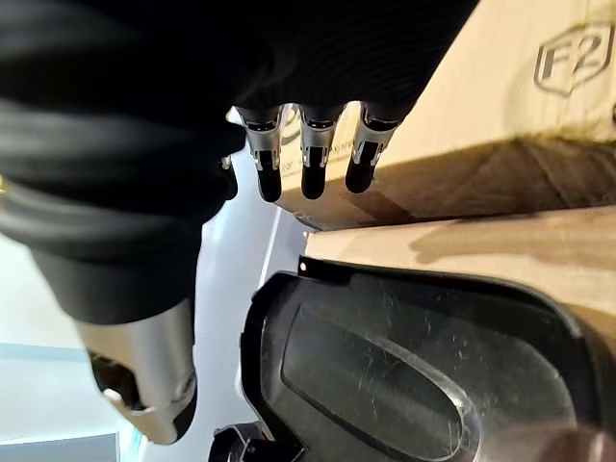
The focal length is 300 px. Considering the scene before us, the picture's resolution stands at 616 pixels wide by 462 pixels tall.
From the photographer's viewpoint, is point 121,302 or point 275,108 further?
point 275,108

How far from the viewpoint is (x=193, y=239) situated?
63 millimetres

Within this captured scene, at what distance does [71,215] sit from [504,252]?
163 mm

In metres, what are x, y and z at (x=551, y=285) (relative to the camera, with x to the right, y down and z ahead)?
(0.104, 0.016, 0.123)

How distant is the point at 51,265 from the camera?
57 mm

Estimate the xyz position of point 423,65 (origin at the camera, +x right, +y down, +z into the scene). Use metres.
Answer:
(0.031, -0.043, 0.073)

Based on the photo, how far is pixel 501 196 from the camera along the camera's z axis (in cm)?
14.7

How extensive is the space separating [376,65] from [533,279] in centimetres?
11.5

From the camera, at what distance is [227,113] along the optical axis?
61mm

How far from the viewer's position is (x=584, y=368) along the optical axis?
10.9 cm

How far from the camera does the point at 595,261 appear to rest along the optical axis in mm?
114

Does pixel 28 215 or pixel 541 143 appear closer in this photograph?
pixel 28 215

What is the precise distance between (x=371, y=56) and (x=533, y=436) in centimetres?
14.8

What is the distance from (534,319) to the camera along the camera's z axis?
126 mm

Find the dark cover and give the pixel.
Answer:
(145, 86)

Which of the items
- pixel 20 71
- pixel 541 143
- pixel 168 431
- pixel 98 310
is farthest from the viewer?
pixel 541 143

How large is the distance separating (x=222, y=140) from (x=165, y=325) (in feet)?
0.139

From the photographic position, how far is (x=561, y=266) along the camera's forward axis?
12.2 centimetres
